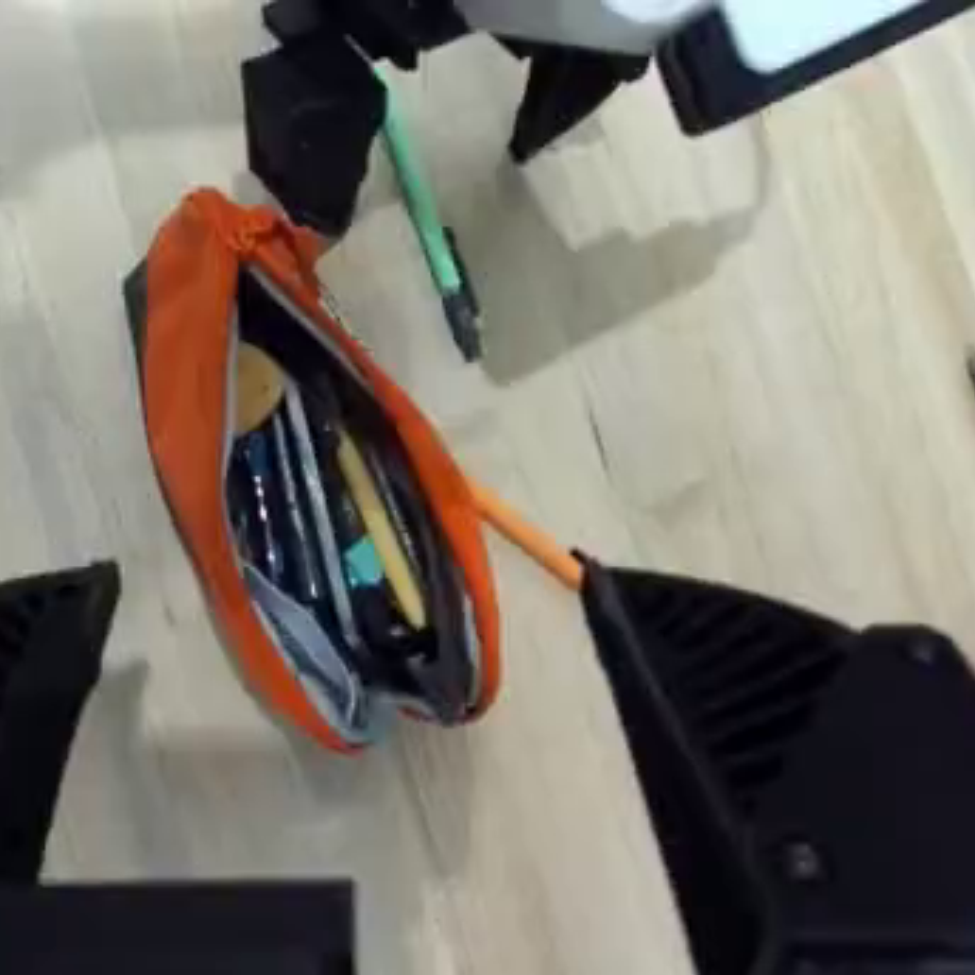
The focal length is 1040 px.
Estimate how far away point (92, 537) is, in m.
0.431
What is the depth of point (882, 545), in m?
0.506
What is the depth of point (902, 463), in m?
0.514
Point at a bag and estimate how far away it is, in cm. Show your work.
Pixel: (318, 500)
Edges: (195, 195), (406, 711)
Span in pixels = sqrt((406 - 195)^2 + (711 - 195)^2) = 557 px
Actual span: about 21.8 cm
Distance from the camera = focal length * actual span / span in pixels = 1040 * 21.8 / 557 = 40.7 cm
